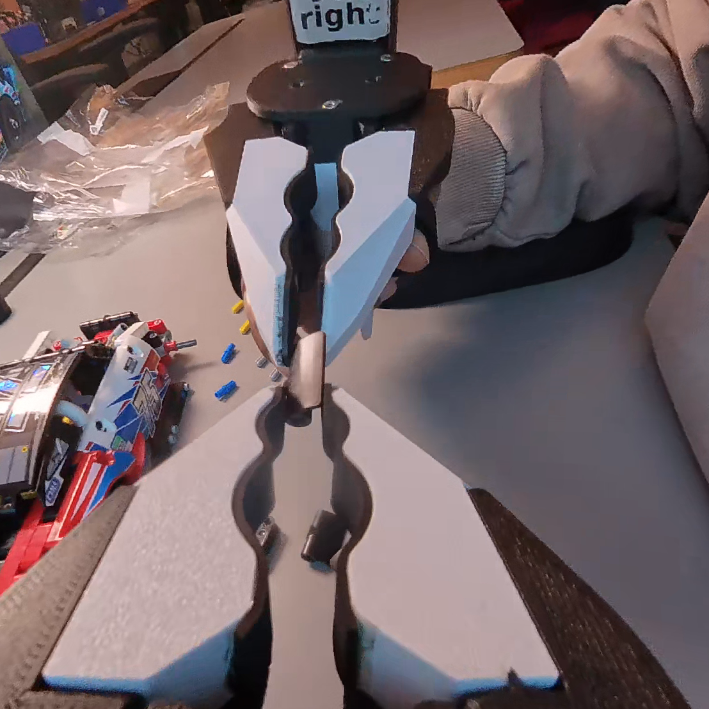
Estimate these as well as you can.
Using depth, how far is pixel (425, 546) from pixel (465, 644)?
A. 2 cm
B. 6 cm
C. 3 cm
A. 2 cm
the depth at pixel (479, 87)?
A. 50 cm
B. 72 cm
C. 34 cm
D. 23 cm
C. 34 cm
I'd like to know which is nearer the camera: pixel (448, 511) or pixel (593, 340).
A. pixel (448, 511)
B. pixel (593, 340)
A. pixel (448, 511)
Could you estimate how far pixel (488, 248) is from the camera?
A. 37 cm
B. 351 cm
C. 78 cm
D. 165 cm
A. 37 cm
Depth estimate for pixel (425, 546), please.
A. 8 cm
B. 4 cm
A. 8 cm
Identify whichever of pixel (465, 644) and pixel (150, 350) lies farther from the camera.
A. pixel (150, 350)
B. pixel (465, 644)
A. pixel (150, 350)
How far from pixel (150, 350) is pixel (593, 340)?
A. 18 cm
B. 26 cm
B. 26 cm
